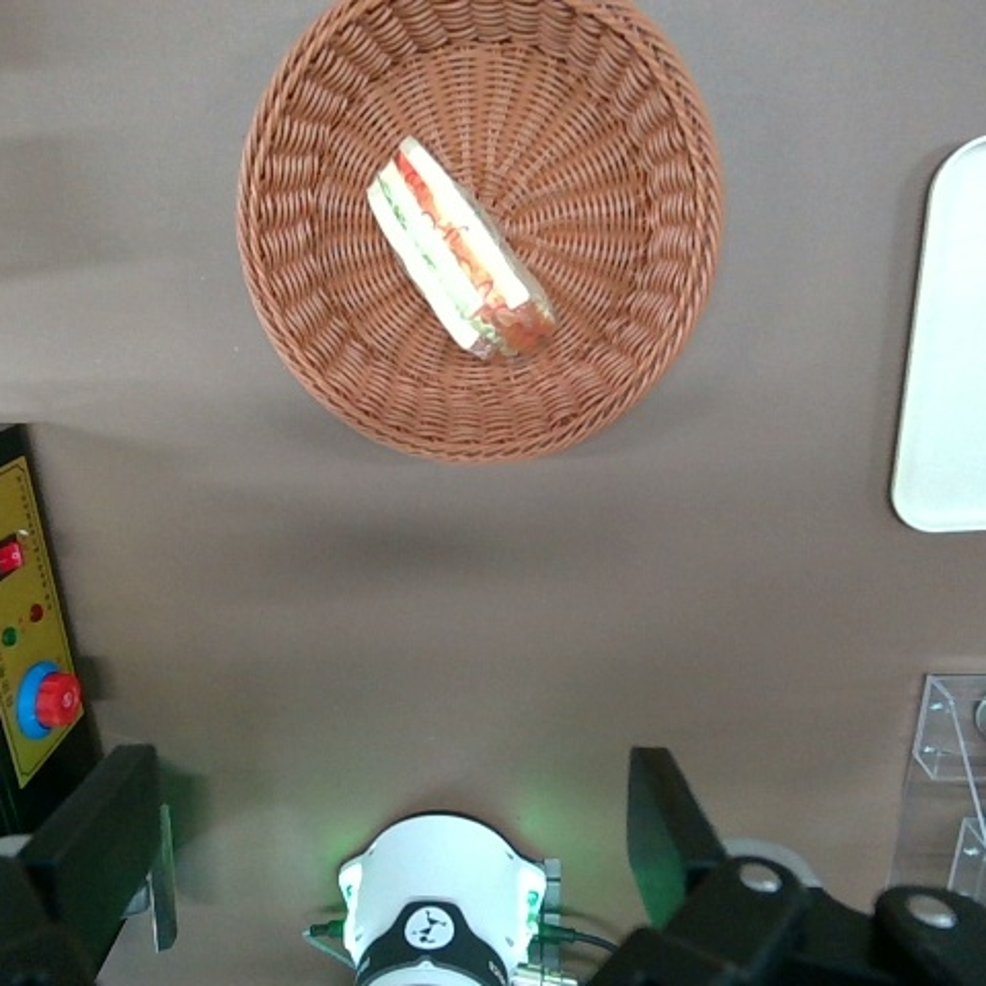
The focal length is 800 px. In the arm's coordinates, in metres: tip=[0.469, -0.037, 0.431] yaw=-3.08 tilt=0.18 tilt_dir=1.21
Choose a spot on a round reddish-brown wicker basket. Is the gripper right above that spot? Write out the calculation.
Round reddish-brown wicker basket: at (557, 107)
Going straight down, the gripper lands at: (481, 386)
Offset right in the picture ≈ 0.047 m
Offset up in the picture ≈ 0.175 m
Picture right, in the arm's axes = (cos(yaw), sin(yaw)) = (cos(-3.08), sin(-3.08)) = (-0.998, -0.062)
Picture up, in the arm's axes = (-sin(yaw), cos(yaw)) = (0.062, -0.998)
Move = offset right × picture right + offset up × picture up = 0.047 × (-0.998, -0.062) + 0.175 × (0.062, -0.998) = (-0.036, -0.178) m
Target = tip + move = (0.469, -0.037) + (-0.036, -0.178) = (0.433, -0.215) m
Length of the move = √((-0.036)² + (-0.178)²) = 0.182 m
Lined up (within 0.02 m)? 0.182 ≥ 0.02, so no
